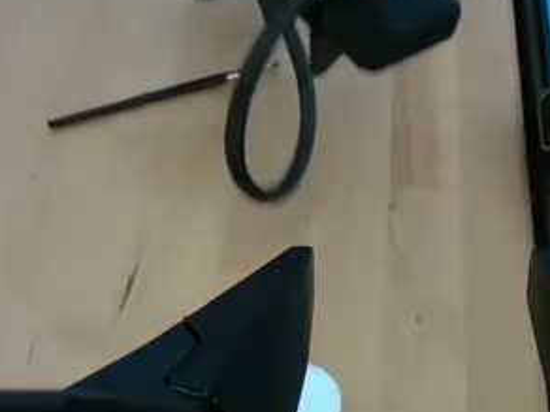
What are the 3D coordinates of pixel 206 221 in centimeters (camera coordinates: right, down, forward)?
(-3.7, 0.8, 34.9)

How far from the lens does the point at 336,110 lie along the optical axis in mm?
388

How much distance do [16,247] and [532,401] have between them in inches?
11.28

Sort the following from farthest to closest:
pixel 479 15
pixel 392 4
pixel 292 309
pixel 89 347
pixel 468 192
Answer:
pixel 479 15 > pixel 468 192 > pixel 89 347 > pixel 392 4 > pixel 292 309

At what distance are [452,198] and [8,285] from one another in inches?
9.85

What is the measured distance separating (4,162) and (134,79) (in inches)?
3.36

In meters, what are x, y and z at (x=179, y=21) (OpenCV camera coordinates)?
(-0.060, -0.120, 0.401)

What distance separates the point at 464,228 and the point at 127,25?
247mm

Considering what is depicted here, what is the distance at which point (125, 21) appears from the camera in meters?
0.396

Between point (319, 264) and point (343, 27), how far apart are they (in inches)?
5.41

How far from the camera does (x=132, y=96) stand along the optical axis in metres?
0.374

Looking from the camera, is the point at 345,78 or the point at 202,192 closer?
the point at 202,192

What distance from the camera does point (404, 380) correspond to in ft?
1.066

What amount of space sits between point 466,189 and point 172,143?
18.2cm

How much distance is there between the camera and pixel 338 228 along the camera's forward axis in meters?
0.356

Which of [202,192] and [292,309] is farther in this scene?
[202,192]

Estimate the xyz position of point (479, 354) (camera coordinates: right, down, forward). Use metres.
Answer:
(0.115, 0.084, 0.334)

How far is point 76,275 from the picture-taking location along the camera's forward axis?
1.085 feet

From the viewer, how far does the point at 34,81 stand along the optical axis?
1.220ft

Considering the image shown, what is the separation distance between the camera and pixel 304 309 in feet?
0.307

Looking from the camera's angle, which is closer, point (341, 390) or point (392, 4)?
point (392, 4)

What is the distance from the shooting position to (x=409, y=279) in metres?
0.348

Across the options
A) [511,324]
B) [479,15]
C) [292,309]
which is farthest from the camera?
[479,15]
